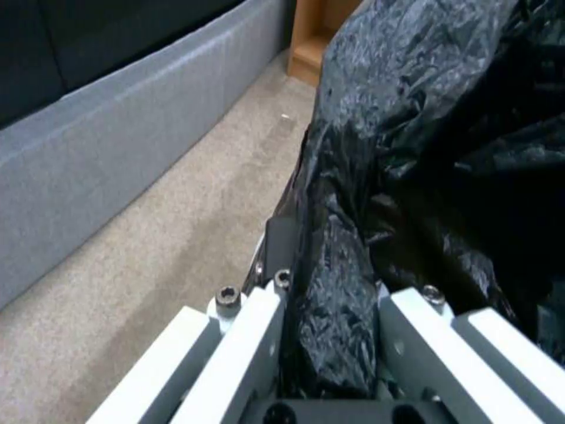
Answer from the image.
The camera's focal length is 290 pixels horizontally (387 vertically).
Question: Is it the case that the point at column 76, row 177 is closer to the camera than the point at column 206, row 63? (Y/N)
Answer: Y.

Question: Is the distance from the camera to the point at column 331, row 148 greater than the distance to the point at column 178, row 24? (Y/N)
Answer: N.

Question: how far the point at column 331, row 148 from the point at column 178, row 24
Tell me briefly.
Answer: Close to 0.554 metres.

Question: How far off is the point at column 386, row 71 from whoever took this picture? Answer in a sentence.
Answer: I'd estimate 0.127 metres.

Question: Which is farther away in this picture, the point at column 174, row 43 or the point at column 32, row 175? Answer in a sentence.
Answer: The point at column 174, row 43 lies farther out.

